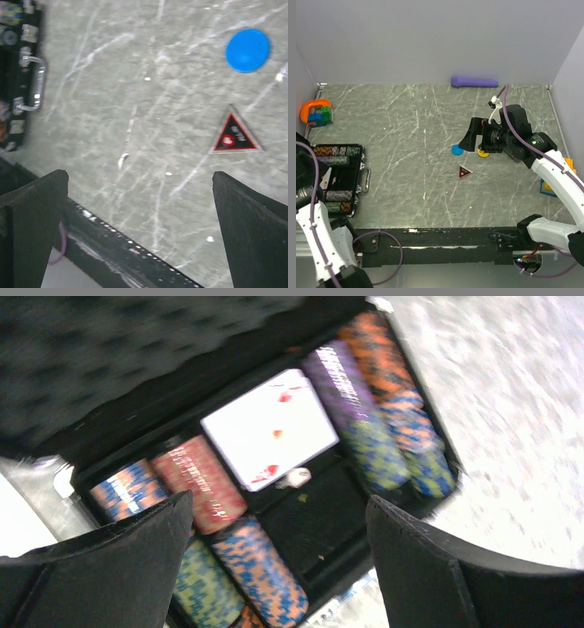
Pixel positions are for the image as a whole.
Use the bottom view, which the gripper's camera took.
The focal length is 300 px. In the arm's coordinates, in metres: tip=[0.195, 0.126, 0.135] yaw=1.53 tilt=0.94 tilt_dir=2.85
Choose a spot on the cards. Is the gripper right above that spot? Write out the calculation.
Cards: pixel (270, 428)
Where the gripper would land: (244, 485)
Error right in the picture ≈ 0.020 m
Error up in the picture ≈ 0.047 m
Picture right, in the arm's axes = (cos(yaw), sin(yaw)) = (cos(1.53), sin(1.53)) = (0.041, 0.999)
Picture up, in the arm's axes = (-sin(yaw), cos(yaw)) = (-0.999, 0.041)
Move = error right * picture right + error up * picture up = 0.020 * (0.041, 0.999) + 0.047 * (-0.999, 0.041) = (-0.046, 0.022) m
Target = tip + move = (0.195, 0.126) + (-0.046, 0.022) = (0.149, 0.148) m
Length of the move = sqrt((-0.046)^2 + 0.022^2) = 0.051 m
Lined up (within 0.02 m)? 0.051 >= 0.02, so no
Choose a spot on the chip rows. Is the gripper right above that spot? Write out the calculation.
Chip rows: pixel (375, 438)
Where the gripper would land: (244, 485)
Error right in the picture ≈ 0.108 m
Error up in the picture ≈ 0.040 m
Picture right, in the arm's axes = (cos(yaw), sin(yaw)) = (cos(1.53), sin(1.53)) = (0.041, 0.999)
Picture up, in the arm's axes = (-sin(yaw), cos(yaw)) = (-0.999, 0.041)
Move = error right * picture right + error up * picture up = 0.108 * (0.041, 0.999) + 0.040 * (-0.999, 0.041) = (-0.036, 0.110) m
Target = tip + move = (0.195, 0.126) + (-0.036, 0.110) = (0.159, 0.236) m
Length of the move = sqrt((-0.036)^2 + 0.110^2) = 0.116 m
Lined up (within 0.02 m)? 0.116 >= 0.02, so no
